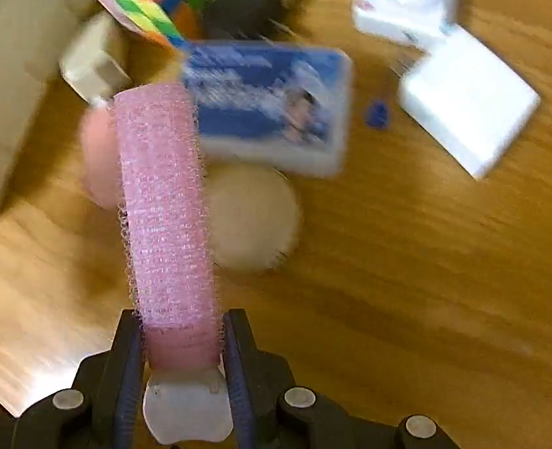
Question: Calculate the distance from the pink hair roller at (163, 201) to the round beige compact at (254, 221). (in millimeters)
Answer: 93 mm.

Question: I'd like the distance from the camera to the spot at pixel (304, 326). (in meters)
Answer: 0.20 m.

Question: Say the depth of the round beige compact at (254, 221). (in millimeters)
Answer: 194 mm.

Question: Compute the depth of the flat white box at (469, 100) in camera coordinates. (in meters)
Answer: 0.17 m.

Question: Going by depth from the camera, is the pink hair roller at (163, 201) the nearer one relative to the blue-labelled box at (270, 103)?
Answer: Yes.

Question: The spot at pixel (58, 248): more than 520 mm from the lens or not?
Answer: No.

